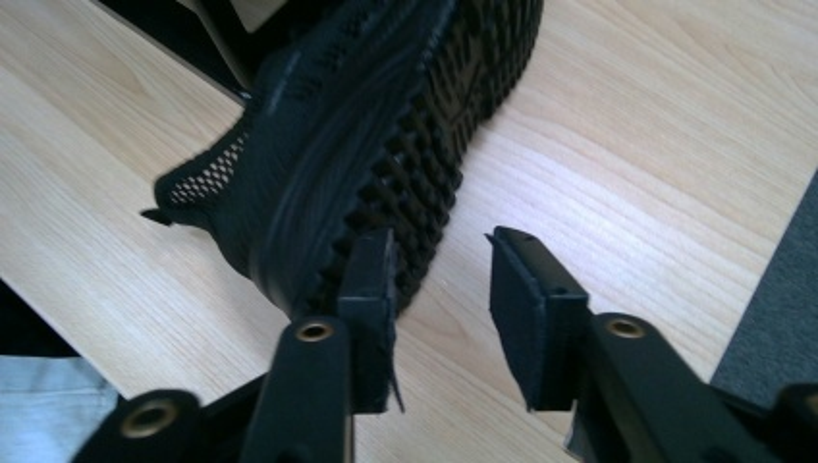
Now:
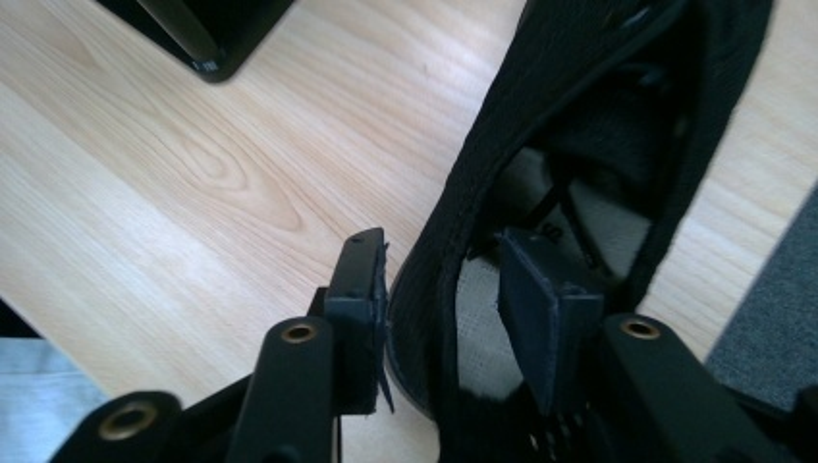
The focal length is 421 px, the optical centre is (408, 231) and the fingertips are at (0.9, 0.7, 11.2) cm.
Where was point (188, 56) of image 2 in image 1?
[237, 85]
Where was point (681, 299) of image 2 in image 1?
[691, 312]
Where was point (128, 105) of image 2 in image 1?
[173, 128]
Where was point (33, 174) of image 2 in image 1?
[75, 188]
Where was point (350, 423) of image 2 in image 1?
[362, 422]
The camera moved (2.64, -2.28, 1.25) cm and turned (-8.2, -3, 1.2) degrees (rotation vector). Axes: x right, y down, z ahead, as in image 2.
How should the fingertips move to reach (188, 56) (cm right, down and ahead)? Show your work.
Same point in image 1: (237, 85)
Lens distortion: small
With the camera's turn undone = (237, 85) rotated by (8.2, 3, -1.2) degrees = (249, 21)
Parallax in x = 249 - 188 = 61 px
Pixels from centre = 249 - 408 = -159 px
Depth = (focal length * move right - pixels from centre * move ahead) / parallax = (421 * 2.64 - (-159) * 1.25) / 61 = (1111.44 - (-198.75)) / 61 = 1310.19 / 61 = 21.5 cm
Right of the camera: about -11.4 cm
Down from the camera: about -9.0 cm
From the fingertips = (right, down, depth) - fingertips = (-11.4, -9.0, 21.5) - (0.9, 0.7, 11.2) = (-12.3, -9.7, 10.3) cm
If I closed now, would that point be between the fingertips? no
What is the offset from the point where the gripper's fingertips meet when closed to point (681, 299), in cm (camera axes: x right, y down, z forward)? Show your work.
Same point in image 1: (691, 312)
Lens distortion: small
With the camera's turn undone = (691, 312) rotated by (8.2, 3, -1.2) degrees = (720, 246)
Parallax in y = 246 - 299 = -53 px
Pixels from centre = 246 - 231 = 15 px
Depth = (focal length * move down - pixels from centre * move ahead) / parallax = (421 * (-2.28) - 15 * 1.25) / (-53) = (-959.88 - 18.75) / (-53) = -978.63 / (-53) = 18.5 cm
Right of the camera: about 12.2 cm
Down from the camera: about 3.1 cm
From the fingertips = (right, down, depth) - fingertips = (12.2, 3.1, 18.5) - (0.9, 0.7, 11.2) = (11.3, 2.4, 7.3) cm
If I closed now, would that point be between the fingertips? no
